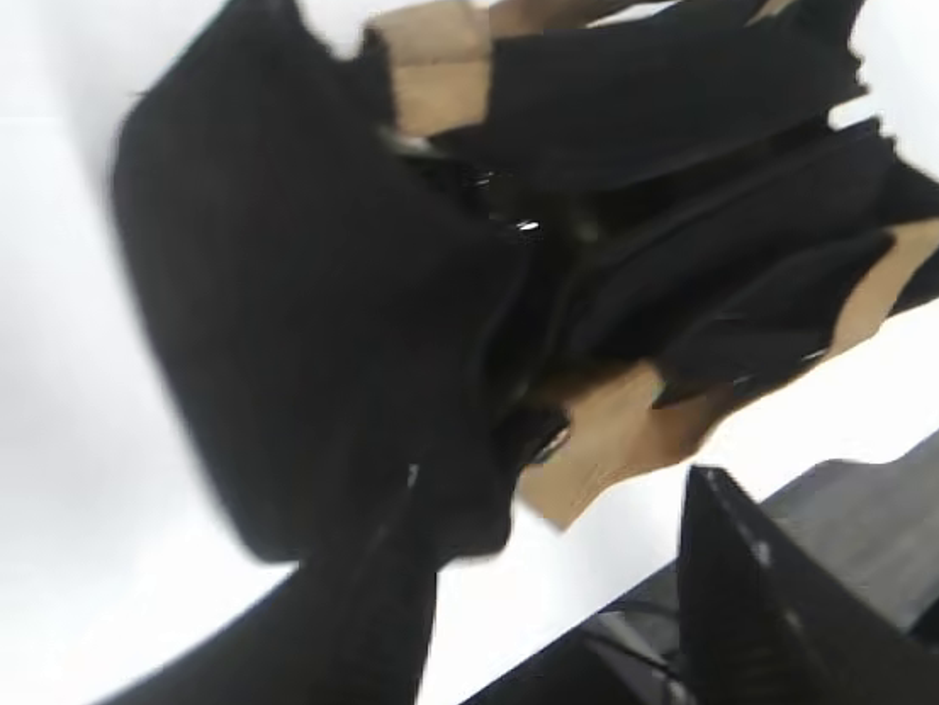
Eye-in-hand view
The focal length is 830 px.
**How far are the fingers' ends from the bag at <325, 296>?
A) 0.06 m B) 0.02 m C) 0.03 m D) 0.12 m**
D

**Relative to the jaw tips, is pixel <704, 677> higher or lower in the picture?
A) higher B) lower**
B

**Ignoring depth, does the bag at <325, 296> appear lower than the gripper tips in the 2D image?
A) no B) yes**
A

